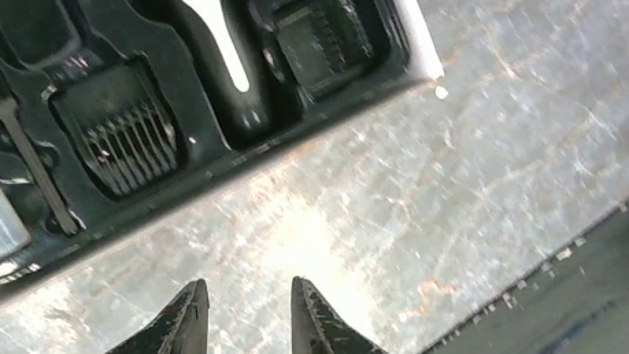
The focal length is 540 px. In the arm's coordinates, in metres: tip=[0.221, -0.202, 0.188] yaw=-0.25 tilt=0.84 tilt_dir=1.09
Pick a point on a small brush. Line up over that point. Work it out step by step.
Small brush: at (29, 151)
Spot straight below the gripper: (175, 233)
Gap right in the image ≈ -0.073 m
Gap up in the image ≈ 0.045 m
Image right, in the arm's axes = (cos(yaw), sin(yaw)) = (cos(-0.25), sin(-0.25)) = (0.969, -0.247)
Image up, in the arm's axes = (-sin(yaw), cos(yaw)) = (0.247, 0.969)
Move = gap right * image right + gap up * image up = -0.073 * (0.969, -0.247) + 0.045 * (0.247, 0.969) = (-0.060, 0.062) m
New position = tip + move = (0.221, -0.202) + (-0.060, 0.062) = (0.161, -0.140) m
Length of the move = sqrt((-0.060)^2 + 0.062^2) = 0.086 m
Lined up before moving (within 0.02 m)? 0.086 >= 0.02, so no
